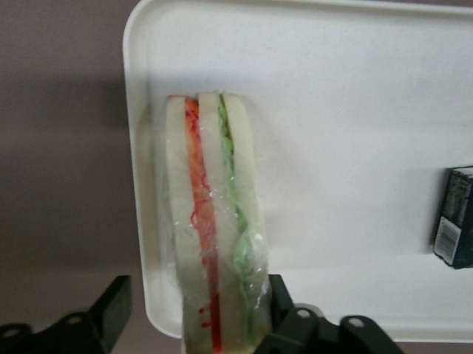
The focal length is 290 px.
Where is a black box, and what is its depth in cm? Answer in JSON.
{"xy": [454, 217], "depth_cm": 20.9}
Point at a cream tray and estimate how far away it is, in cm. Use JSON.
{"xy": [354, 147], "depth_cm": 20.2}
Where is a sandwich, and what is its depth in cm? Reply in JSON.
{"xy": [211, 221], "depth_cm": 13.5}
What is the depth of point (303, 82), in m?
0.184
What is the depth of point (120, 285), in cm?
13.9
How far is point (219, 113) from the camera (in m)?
0.162
